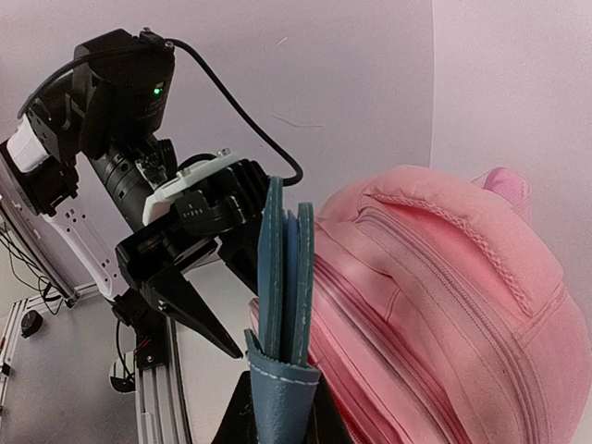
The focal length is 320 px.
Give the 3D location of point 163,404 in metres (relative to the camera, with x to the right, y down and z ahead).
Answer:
(-0.227, 0.328, 0.481)

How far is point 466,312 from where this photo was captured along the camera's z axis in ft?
0.413

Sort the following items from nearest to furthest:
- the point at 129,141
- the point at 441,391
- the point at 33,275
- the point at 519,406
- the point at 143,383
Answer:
1. the point at 519,406
2. the point at 441,391
3. the point at 129,141
4. the point at 143,383
5. the point at 33,275

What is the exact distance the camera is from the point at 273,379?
0.204 ft

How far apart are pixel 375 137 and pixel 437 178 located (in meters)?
0.621

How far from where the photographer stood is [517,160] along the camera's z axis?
0.529m

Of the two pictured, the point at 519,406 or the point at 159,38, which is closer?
the point at 519,406

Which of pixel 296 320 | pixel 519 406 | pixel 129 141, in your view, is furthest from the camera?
pixel 129 141

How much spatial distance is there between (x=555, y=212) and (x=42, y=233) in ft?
3.672

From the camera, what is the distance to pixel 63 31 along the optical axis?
0.404m

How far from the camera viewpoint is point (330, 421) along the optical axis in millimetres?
67

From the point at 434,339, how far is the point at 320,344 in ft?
0.239

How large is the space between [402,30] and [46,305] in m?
1.107

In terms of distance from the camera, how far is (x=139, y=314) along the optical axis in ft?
1.751

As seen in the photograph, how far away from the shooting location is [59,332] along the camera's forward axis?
637mm

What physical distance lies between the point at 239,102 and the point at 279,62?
11.5 cm

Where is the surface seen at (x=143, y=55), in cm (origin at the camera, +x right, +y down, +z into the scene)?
(-9.0, -10.3, 16.4)

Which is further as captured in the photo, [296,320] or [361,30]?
[361,30]

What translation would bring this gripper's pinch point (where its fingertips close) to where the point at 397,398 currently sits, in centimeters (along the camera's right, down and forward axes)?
(5.3, 3.9, 4.6)

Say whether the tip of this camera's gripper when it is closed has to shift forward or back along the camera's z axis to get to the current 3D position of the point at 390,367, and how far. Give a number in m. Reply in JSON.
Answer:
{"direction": "forward", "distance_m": 0.055}

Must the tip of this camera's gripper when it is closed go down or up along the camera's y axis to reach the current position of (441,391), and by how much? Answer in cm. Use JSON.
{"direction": "down", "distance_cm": 3.0}

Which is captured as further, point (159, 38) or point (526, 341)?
point (159, 38)

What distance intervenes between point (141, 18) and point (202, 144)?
28.7 cm

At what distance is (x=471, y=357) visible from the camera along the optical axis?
0.115 meters

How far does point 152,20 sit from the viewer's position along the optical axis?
457 mm

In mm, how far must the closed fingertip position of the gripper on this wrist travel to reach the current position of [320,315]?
92

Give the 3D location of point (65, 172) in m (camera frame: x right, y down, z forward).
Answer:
(-0.340, -0.076, 0.399)
